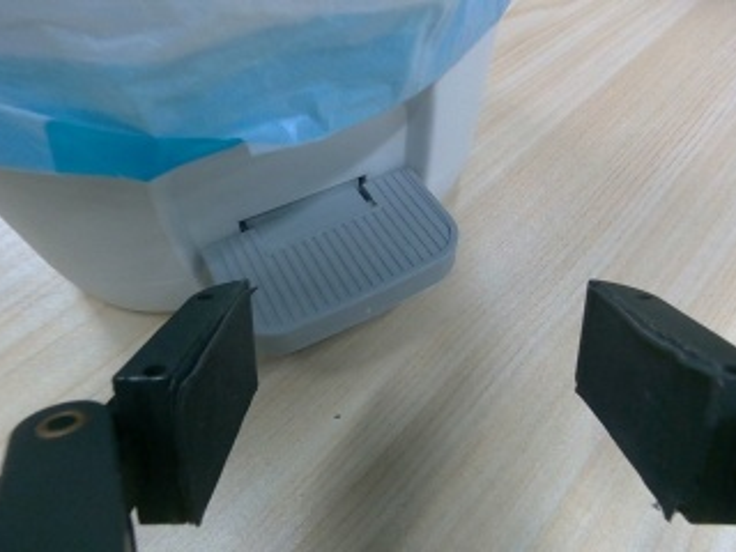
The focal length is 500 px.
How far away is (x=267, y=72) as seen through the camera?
0.302ft

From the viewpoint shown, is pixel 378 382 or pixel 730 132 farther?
pixel 730 132

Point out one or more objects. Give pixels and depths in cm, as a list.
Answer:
- pale blue liner bag [166, 86]: 8.4 cm
- grey ribbed foot pedal [332, 258]: 14.2 cm

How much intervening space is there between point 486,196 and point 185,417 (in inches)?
6.14

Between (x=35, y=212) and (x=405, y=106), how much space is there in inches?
3.99

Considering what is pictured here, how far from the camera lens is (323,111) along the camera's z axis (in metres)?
0.10

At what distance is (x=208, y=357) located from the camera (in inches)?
2.89

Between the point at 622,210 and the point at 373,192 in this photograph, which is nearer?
the point at 373,192

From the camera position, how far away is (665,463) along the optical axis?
7.0 centimetres

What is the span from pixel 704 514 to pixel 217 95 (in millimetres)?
100

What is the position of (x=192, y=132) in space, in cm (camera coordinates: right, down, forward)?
(-3.2, -2.6, 9.1)

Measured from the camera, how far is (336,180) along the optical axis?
0.514 feet

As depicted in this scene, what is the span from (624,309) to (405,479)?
0.08 m

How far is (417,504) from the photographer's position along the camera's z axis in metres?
0.13

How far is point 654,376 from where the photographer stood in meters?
0.07

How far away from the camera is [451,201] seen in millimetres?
194

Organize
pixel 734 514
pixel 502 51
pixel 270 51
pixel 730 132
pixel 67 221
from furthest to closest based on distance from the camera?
pixel 502 51 > pixel 730 132 > pixel 67 221 > pixel 270 51 > pixel 734 514

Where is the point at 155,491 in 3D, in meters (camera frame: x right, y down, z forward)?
(-0.029, 0.029, 0.068)
